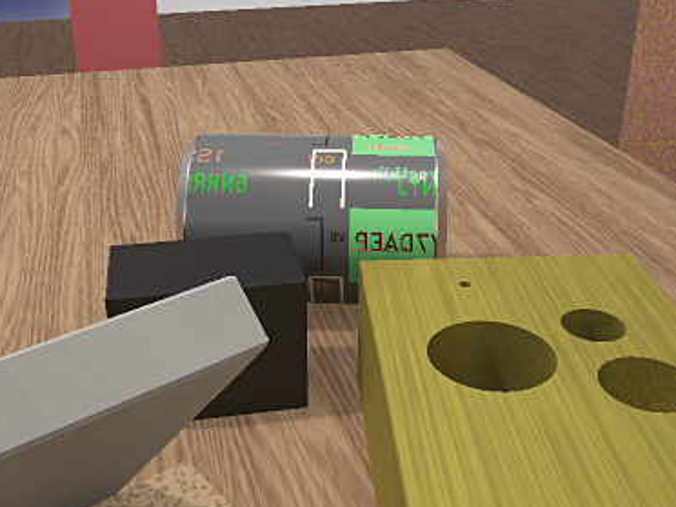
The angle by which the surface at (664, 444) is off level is 0°.
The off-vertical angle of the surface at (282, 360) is 0°.
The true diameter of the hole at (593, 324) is 2 cm.
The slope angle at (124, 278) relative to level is 0°.
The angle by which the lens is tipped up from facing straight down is 63°.
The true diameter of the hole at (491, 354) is 4 cm.
